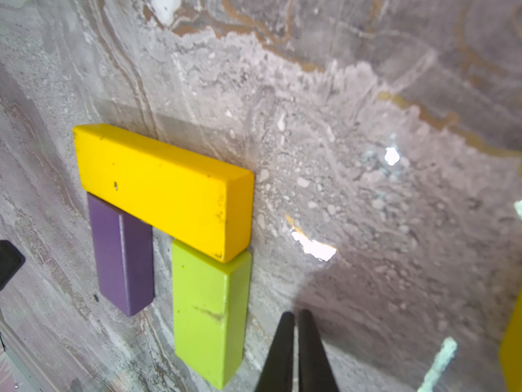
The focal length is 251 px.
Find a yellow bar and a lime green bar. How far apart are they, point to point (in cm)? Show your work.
Yellow bar: at (165, 189), depth ≈ 9.2 cm
Lime green bar: at (208, 312), depth ≈ 9.9 cm
Difference across the image ≈ 4.8 cm
Depth difference = 9.9 - 9.2 = 0.7 cm
Distance = sqrt(difference across the image^2 + depth difference^2) = sqrt(4.8^2 + 0.7^2) = 4.9 cm
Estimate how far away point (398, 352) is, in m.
0.082
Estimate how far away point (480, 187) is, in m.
0.060
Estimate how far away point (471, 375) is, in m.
0.072
